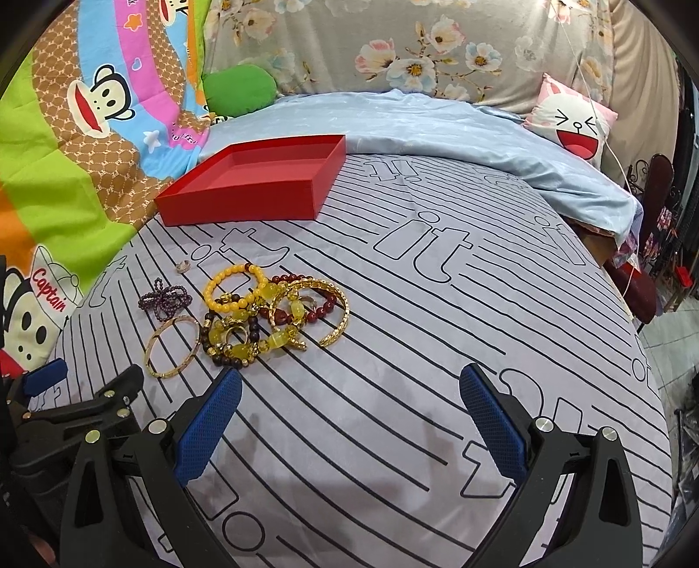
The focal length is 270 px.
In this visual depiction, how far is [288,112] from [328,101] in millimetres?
249

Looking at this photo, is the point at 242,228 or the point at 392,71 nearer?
the point at 242,228

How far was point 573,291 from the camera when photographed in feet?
0.686

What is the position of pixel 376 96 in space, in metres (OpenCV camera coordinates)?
(0.107, -0.803, 0.884)

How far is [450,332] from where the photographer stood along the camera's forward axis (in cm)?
18.9

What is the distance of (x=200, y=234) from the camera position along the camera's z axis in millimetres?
298

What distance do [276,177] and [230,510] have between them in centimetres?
43.9

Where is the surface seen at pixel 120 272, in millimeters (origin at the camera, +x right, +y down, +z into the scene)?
(-298, -29, 257)

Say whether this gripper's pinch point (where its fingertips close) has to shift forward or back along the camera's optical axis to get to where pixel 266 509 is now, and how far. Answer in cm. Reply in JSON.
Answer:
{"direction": "back", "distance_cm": 2.2}

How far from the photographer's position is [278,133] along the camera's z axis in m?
0.511

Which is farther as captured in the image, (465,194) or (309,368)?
(465,194)

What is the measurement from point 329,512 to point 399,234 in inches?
9.90

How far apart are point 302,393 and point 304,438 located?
0.099 ft

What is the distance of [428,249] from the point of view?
0.843 feet

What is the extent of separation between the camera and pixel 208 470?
4.77 inches

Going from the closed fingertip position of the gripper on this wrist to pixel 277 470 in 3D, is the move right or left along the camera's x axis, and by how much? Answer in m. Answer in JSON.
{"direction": "left", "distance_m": 0.042}

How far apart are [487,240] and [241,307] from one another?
0.836 ft

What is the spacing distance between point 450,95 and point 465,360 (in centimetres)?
127.7

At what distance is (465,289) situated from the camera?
218 mm

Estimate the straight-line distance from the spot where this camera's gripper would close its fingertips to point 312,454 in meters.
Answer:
0.058

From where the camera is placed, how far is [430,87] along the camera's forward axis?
0.919 meters

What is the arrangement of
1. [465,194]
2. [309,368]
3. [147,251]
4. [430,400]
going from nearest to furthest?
1. [430,400]
2. [309,368]
3. [147,251]
4. [465,194]

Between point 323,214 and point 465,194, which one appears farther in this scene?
point 465,194

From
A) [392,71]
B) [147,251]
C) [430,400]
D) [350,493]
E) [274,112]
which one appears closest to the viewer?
[350,493]

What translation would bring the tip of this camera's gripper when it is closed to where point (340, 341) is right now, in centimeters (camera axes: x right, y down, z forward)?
(-0.8, -0.4, 6.0)

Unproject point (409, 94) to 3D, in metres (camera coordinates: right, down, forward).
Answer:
(0.253, -0.862, 0.918)

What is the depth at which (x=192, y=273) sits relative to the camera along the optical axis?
247mm
